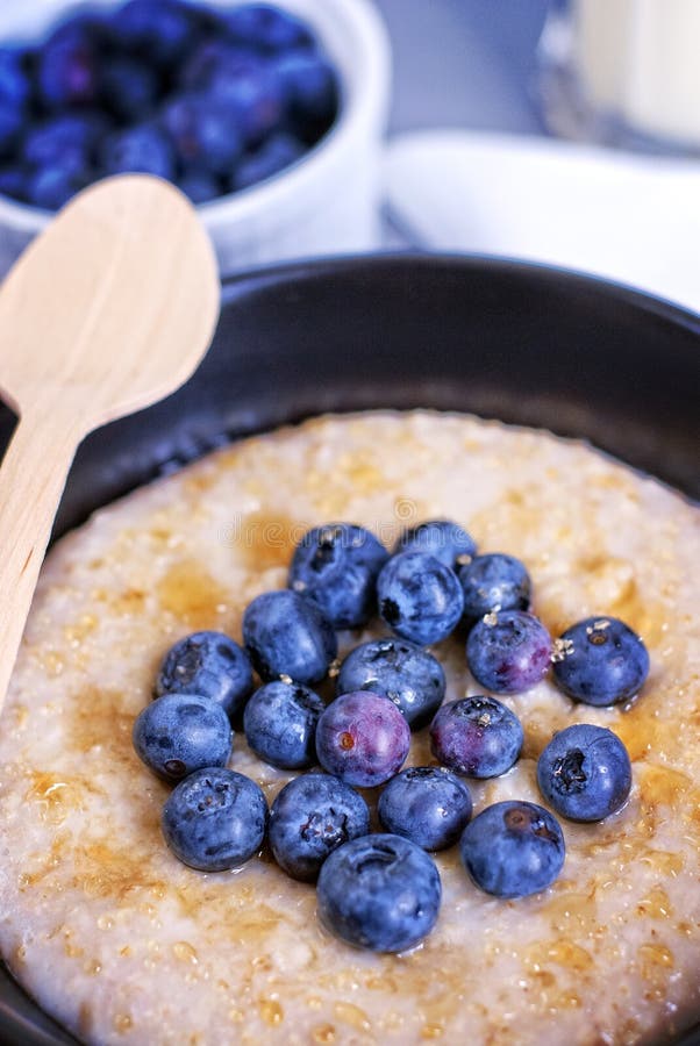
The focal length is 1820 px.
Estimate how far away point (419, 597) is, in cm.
26.7
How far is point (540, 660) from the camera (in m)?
0.265
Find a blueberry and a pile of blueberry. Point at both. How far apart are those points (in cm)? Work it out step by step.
Blueberry: pixel (379, 893), depth ≈ 23.2 cm
Pile of blueberry: pixel (381, 729), depth ≈ 24.8 cm
Gap in the image plane ≈ 1.9 cm
Depth gap = 24.8 - 23.2 = 1.6 cm
Straight-line distance = √(gap in the image plane² + depth gap²) = √(1.9² + 1.6²) = 2.5 cm
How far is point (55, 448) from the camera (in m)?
0.286
